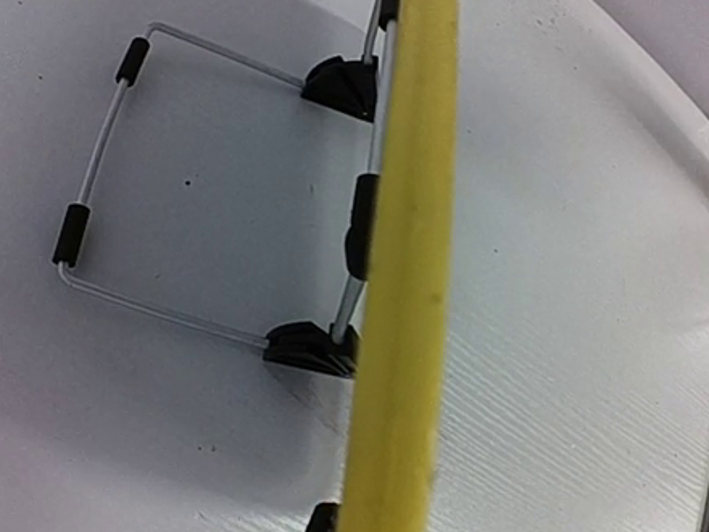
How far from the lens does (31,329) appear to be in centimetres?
20.3

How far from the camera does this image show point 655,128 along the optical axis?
1.639 ft

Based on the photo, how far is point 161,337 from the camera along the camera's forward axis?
0.747ft

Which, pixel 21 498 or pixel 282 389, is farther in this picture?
pixel 282 389

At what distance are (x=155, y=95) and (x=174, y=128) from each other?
0.075ft

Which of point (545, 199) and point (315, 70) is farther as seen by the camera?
point (545, 199)

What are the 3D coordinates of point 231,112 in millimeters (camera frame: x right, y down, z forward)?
(-67, -83, 284)

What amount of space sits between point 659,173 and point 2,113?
1.729 feet

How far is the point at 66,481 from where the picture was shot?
7.41 inches

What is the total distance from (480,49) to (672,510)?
381mm

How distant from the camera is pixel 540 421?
0.298 meters

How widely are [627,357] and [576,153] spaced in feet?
0.546

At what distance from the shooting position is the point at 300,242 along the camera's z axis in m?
0.274

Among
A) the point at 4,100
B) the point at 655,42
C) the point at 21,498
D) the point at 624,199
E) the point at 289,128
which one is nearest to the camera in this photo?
the point at 21,498

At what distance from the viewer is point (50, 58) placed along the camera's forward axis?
0.248 m

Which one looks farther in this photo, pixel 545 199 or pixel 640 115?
pixel 640 115

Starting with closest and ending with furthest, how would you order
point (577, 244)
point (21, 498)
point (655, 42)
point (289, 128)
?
point (21, 498), point (289, 128), point (577, 244), point (655, 42)

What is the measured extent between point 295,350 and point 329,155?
11.8 centimetres

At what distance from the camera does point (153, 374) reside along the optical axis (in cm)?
22.0

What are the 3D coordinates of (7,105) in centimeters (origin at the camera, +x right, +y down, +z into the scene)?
(-17.4, -7.8, 22.9)

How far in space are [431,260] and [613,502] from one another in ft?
1.057

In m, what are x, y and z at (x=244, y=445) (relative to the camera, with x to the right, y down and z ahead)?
(-0.048, 0.078, 0.226)

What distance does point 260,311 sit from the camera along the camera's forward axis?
0.252 metres
